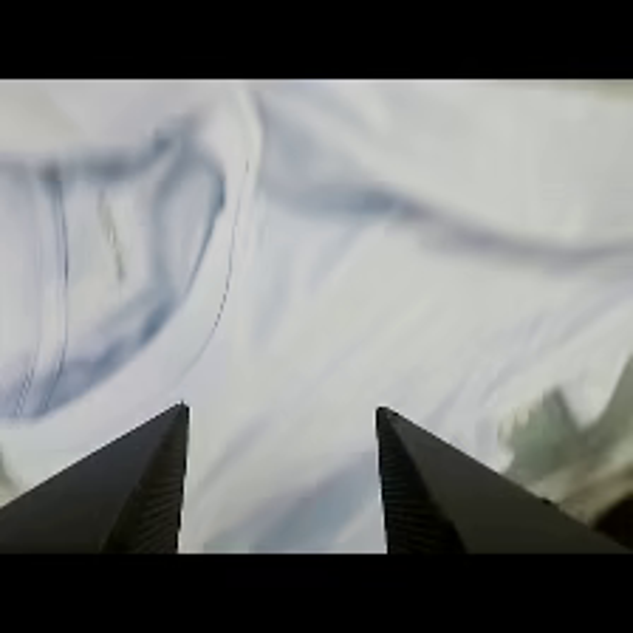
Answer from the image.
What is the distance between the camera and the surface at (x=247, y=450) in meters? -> 0.364 metres
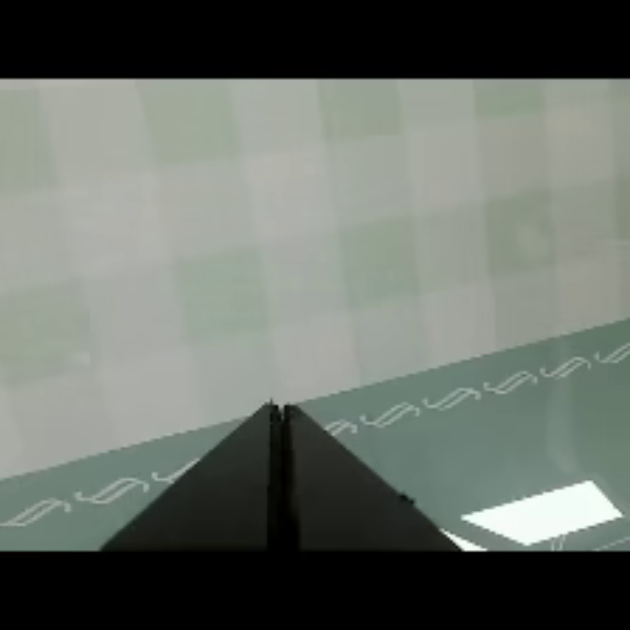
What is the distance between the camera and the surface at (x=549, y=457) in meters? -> 0.377 metres
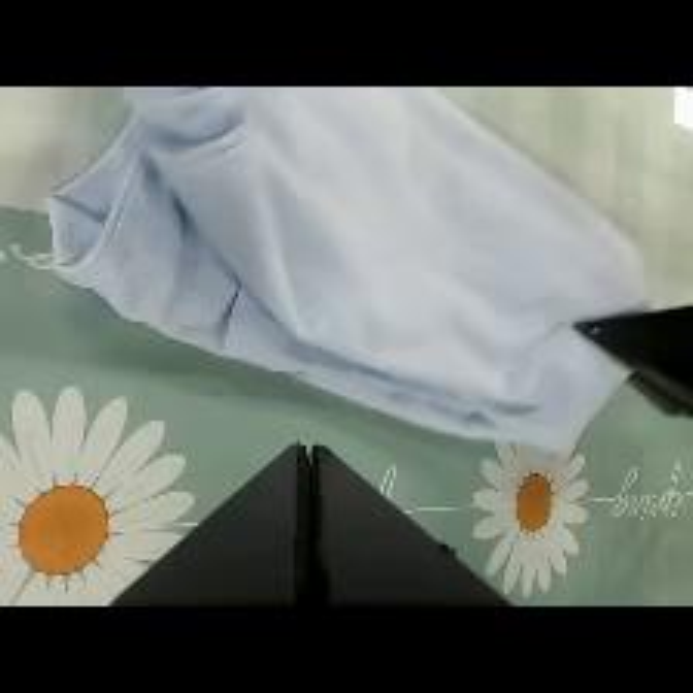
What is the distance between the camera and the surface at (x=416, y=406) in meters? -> 0.416 metres
